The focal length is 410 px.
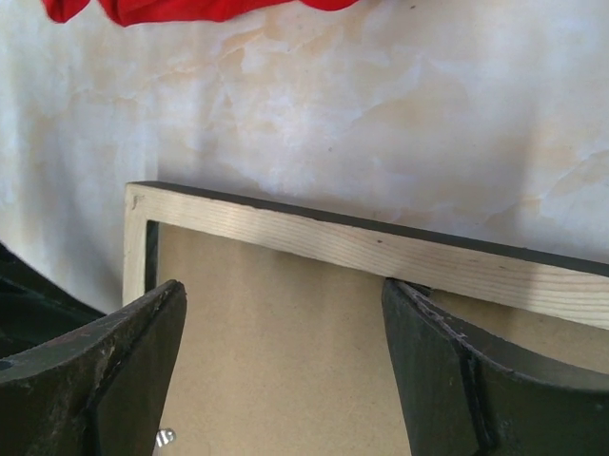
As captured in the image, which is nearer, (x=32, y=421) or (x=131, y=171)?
(x=32, y=421)

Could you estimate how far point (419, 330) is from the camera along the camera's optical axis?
0.361 feet

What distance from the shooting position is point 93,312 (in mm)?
206

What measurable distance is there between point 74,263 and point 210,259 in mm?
115

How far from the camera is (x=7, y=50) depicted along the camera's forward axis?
9.76 inches

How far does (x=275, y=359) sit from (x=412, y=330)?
3.25 inches

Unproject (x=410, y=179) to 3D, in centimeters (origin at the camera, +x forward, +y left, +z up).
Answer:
(15.4, -3.9, 1.8)

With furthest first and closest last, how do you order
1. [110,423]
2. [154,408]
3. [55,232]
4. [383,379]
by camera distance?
[55,232] → [383,379] → [154,408] → [110,423]

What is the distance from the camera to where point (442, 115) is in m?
0.146

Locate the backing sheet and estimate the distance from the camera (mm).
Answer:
(271, 361), 180 mm

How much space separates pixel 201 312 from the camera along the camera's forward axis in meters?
0.193

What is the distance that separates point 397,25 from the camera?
0.149m

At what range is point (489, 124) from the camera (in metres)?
0.140

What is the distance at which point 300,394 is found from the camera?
0.176 metres

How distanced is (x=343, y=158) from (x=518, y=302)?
0.080m

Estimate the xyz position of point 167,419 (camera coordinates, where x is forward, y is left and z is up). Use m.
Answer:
(0.214, 0.072, -0.102)

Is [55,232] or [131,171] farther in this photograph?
[55,232]
